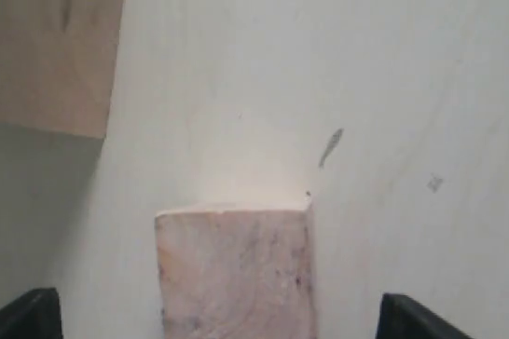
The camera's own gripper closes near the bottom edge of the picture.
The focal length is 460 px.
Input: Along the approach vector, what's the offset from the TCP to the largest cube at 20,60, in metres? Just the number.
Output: 0.019
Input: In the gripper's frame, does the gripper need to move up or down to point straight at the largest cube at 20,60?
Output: up
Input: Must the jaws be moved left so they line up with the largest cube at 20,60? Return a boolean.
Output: true
